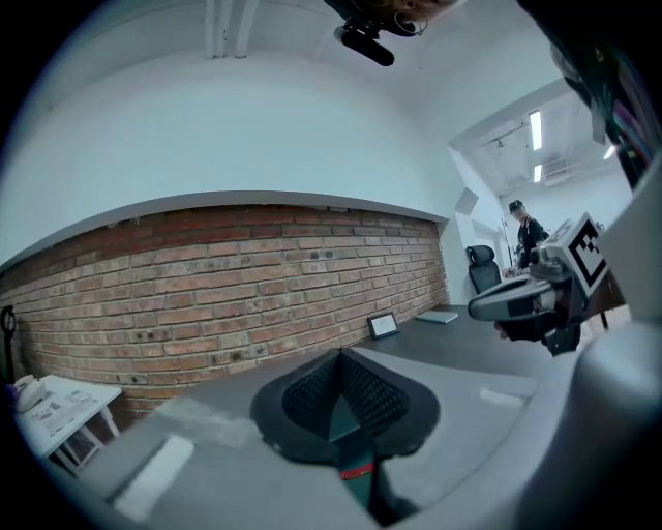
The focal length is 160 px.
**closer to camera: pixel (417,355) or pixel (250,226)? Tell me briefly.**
Pixel (417,355) is in front.

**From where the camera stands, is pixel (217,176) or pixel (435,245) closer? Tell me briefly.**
It's pixel (217,176).

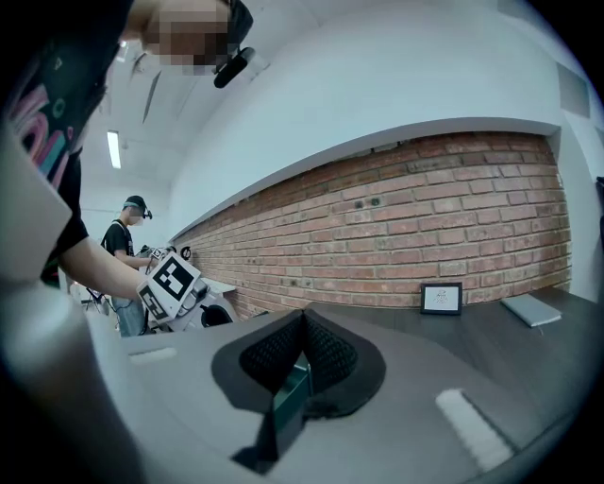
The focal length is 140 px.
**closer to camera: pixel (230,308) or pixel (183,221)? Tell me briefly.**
Pixel (230,308) is in front.

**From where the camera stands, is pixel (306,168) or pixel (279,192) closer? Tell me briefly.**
It's pixel (306,168).

